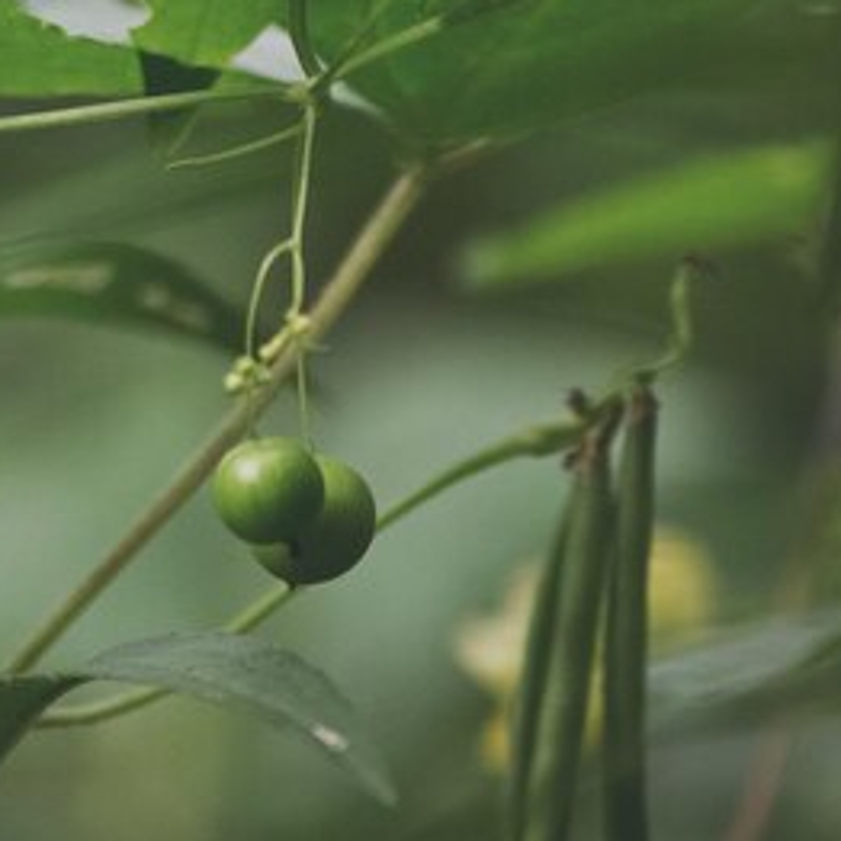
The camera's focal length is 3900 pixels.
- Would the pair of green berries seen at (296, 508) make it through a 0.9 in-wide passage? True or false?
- true
